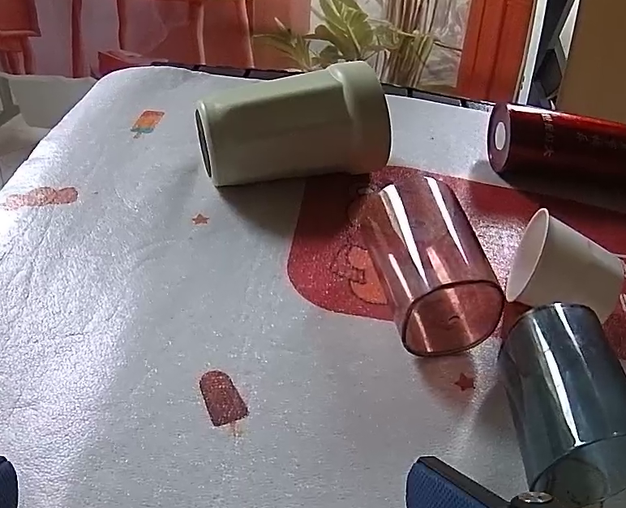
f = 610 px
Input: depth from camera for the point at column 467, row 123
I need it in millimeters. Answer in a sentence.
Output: Measured from the camera, the point at column 467, row 123 is 587 millimeters away.
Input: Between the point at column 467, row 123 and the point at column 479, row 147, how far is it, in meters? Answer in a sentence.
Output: The direct distance between the point at column 479, row 147 and the point at column 467, row 123 works out to 0.043 meters.
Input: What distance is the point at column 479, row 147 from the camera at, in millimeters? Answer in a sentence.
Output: The camera sees the point at column 479, row 147 at a depth of 556 millimeters.
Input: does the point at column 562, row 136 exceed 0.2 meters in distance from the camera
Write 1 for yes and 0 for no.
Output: 1
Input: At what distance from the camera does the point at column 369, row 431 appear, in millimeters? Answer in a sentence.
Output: Looking through the camera, the point at column 369, row 431 is about 314 millimeters away.
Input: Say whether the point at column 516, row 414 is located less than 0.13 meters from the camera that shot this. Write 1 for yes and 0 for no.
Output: 0
